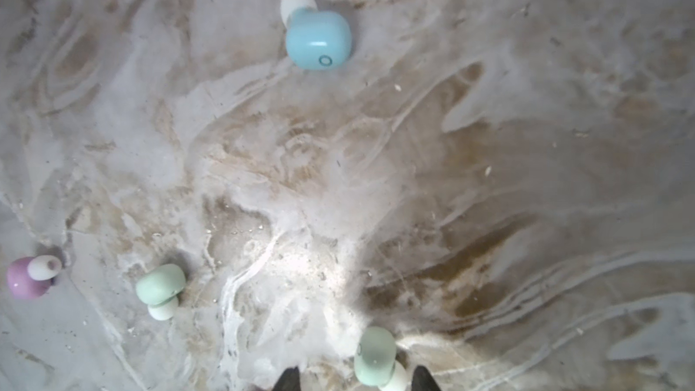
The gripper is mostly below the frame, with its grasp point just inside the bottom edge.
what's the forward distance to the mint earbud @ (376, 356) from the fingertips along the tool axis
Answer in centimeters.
1.9 cm
